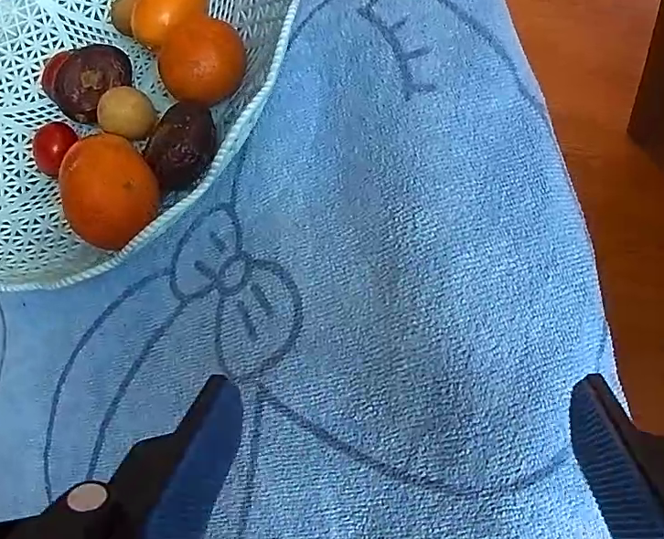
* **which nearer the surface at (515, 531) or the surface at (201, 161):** the surface at (515, 531)
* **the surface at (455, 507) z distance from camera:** 15.4 cm
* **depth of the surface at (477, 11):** 18.7 cm
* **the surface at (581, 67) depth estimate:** 91.9 cm
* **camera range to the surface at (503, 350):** 15.4 cm
